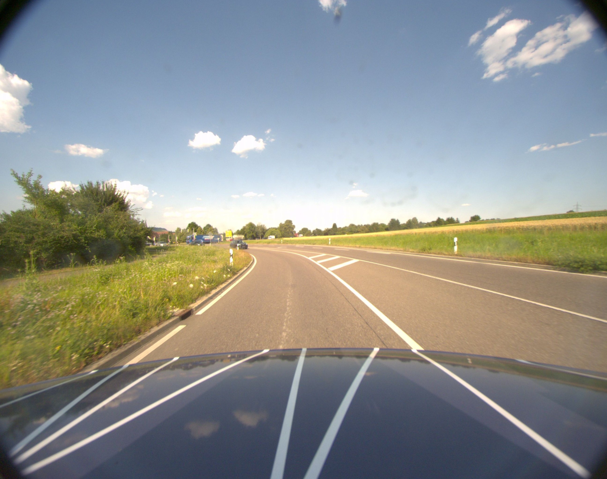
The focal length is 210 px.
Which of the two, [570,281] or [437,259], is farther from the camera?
[437,259]

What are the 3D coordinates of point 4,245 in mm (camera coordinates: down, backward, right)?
(178, -9326, -13156)

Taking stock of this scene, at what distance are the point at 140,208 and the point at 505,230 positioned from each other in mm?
33610

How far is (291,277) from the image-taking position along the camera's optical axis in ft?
30.1

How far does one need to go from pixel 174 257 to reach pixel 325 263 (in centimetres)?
917

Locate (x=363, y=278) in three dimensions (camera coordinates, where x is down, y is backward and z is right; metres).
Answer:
(1.40, -8.17, 2.26)

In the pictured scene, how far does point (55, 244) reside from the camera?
10393mm

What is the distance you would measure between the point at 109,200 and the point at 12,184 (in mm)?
18573

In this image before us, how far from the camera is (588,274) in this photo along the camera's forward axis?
635 centimetres

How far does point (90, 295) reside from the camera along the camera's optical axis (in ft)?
17.0

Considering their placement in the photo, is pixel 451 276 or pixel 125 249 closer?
pixel 451 276

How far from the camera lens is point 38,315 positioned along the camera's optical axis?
3513 millimetres

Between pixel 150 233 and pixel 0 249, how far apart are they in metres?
21.6

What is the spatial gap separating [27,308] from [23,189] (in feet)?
41.2

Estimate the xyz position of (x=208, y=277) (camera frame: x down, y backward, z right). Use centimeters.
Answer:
(131, -774, -351)

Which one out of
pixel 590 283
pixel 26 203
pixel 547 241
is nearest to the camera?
pixel 590 283

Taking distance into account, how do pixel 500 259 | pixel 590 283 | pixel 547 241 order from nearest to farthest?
pixel 590 283 < pixel 500 259 < pixel 547 241

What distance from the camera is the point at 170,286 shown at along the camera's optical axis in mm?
6425

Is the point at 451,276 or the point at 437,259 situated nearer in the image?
the point at 451,276

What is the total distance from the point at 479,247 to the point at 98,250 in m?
24.2

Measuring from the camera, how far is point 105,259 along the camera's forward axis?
14.5m

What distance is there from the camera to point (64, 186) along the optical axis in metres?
15.6

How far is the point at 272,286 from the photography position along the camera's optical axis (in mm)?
7613
